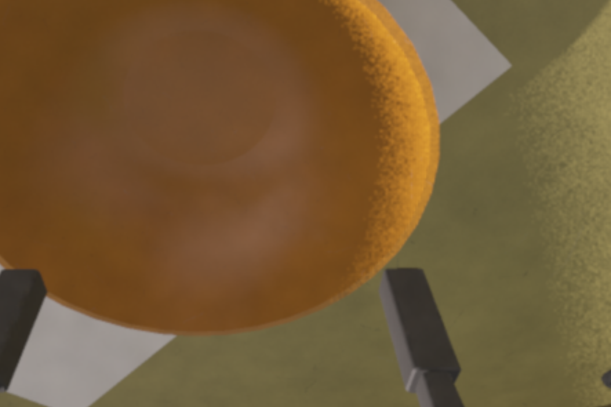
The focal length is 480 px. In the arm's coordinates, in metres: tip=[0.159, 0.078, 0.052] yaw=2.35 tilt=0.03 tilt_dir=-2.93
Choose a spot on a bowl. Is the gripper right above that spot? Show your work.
Bowl: at (184, 126)
Spot straight below the gripper: (220, 114)
Gap right in the image ≈ -0.016 m
Gap up in the image ≈ -0.006 m
Image right, in the arm's axes = (cos(yaw), sin(yaw)) = (cos(2.35), sin(2.35)) = (-0.703, 0.711)
Image up, in the arm's axes = (-sin(yaw), cos(yaw)) = (-0.711, -0.703)
Move = gap right × image right + gap up × image up = -0.016 × (-0.703, 0.711) + (-0.006) × (-0.711, -0.703) = (0.016, -0.007) m
New position = tip + move = (0.159, 0.078) + (0.016, -0.007) = (0.175, 0.071) m
Distance to move = √(0.016² + (-0.007)²) = 0.017 m
Lined up (within 0.02 m)? 0.017 < 0.02, so yes
